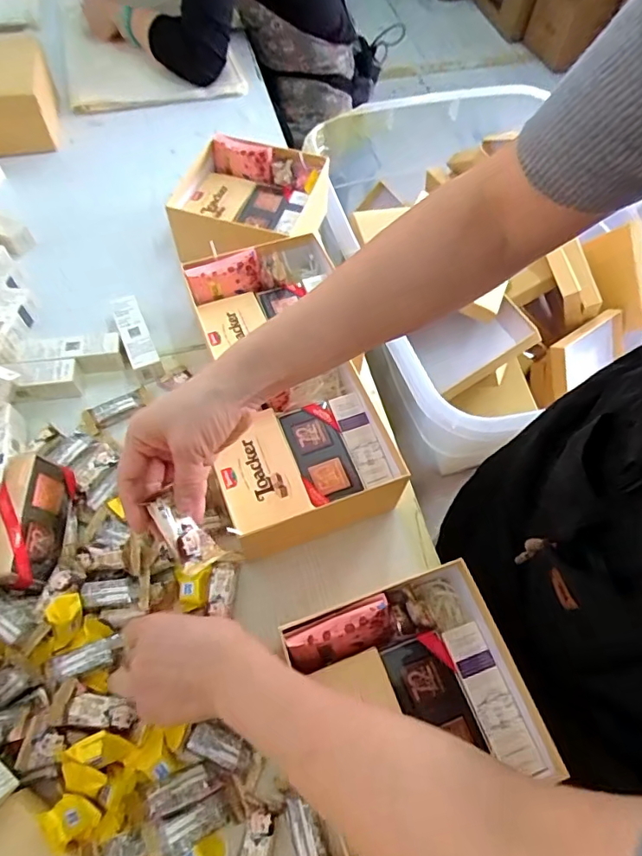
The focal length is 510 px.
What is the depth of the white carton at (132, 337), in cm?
61.5
